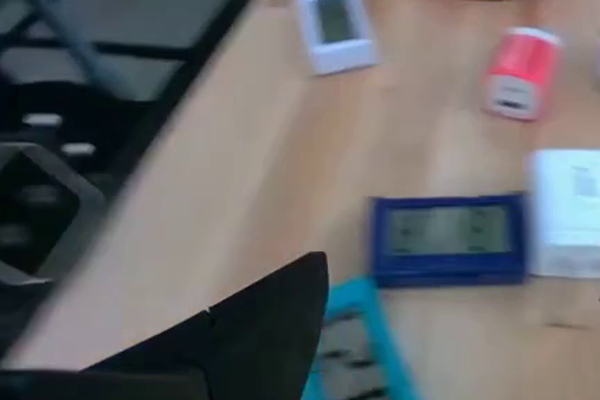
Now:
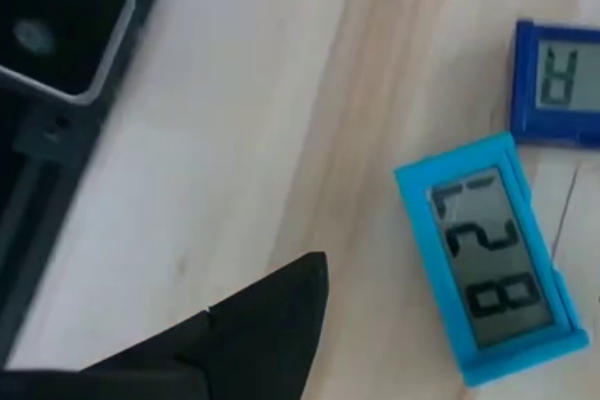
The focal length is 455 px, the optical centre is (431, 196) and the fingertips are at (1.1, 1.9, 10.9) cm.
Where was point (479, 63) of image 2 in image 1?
[354, 230]
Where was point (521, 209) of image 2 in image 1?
[379, 333]
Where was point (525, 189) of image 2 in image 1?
[383, 317]
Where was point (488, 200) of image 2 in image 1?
[352, 329]
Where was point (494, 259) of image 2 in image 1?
[359, 377]
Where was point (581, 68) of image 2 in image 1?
[423, 226]
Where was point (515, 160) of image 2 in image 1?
[375, 295]
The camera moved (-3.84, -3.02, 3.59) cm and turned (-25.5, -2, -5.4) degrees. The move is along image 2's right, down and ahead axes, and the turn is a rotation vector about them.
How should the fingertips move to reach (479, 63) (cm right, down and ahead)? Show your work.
In image 1: (354, 230)
Lens distortion: small
With the camera's turn undone = (354, 230) rotated by (25.5, 2, 5.4) degrees = (373, 12)
Parallax in x = 373 - 479 = -106 px
Pixels from centre = 373 - 431 = -58 px
Depth = (focal length × move right - pixels from centre × move ahead) / parallax = (455 × (-3.84) - (-58) × 3.59) / (-106) = (-1747.2 - (-208.22)) / (-106) = -1538.98 / (-106) = 14.5 cm
Right of the camera = (x - centre x) × depth / focal length = (479 - 431) × 14.5 / 455 = 1.5 cm
Down from the camera = (y - centre y) × depth / focal length = (63 - 196) × 14.5 / 455 = -4.2 cm
Offset = (right, down, depth) - fingertips = (1.5, -4.2, 14.5) - (1.1, 1.9, 10.9) = (0.4, -6.1, 3.6) cm
Between the fingers? no
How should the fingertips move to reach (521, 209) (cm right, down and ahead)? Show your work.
In image 1: (379, 333)
Lens distortion: small
With the camera's turn undone = (379, 333) rotated by (25.5, 2, 5.4) degrees = (394, 122)
Parallax in x = 394 - 521 = -127 px
Pixels from centre = 394 - 431 = -37 px
Depth = (focal length × move right - pixels from centre × move ahead) / parallax = (455 × (-3.84) - (-37) × 3.59) / (-127) = (-1747.2 - (-132.83)) / (-127) = -1614.37 / (-127) = 12.7 cm
Right of the camera = (x - centre x) × depth / focal length = (521 - 431) × 12.7 / 455 = 2.5 cm
Down from the camera = (y - centre y) × depth / focal length = (209 - 196) × 12.7 / 455 = 0.4 cm
Offset = (right, down, depth) - fingertips = (2.5, 0.4, 12.7) - (1.1, 1.9, 10.9) = (1.4, -1.5, 1.8) cm
Between the fingers? no
